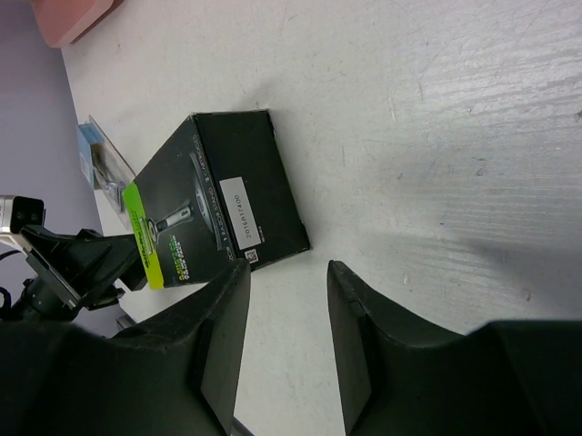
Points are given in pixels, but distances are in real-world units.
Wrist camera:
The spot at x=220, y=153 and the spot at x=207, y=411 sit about 14.8 cm from each other.
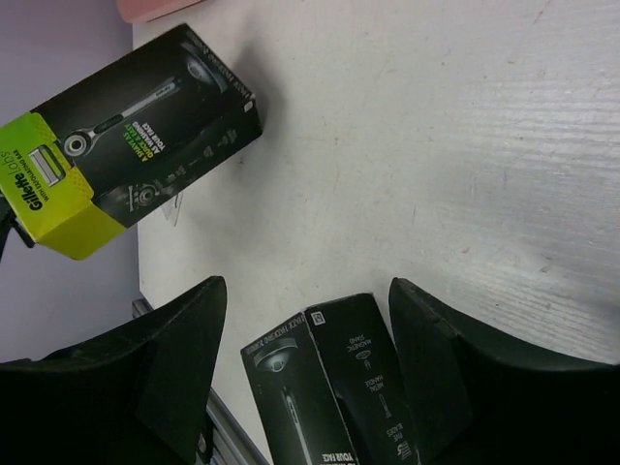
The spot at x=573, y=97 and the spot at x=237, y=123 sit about 21.5 cm from each other.
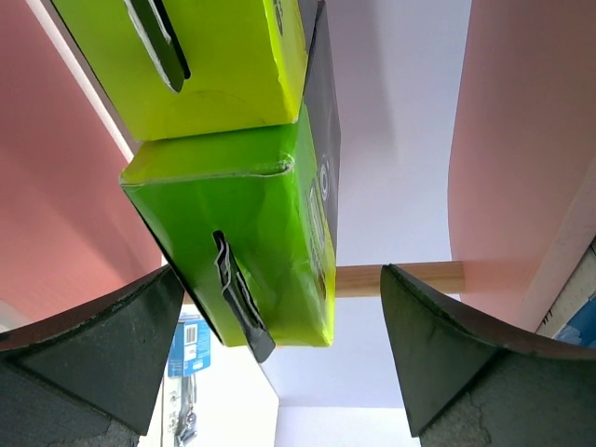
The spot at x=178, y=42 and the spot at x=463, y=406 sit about 10.7 cm from each other.
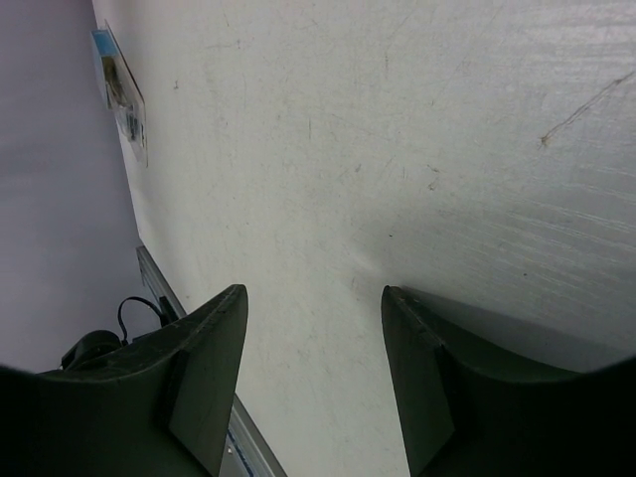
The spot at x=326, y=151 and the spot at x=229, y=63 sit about 10.5 cm from each other.
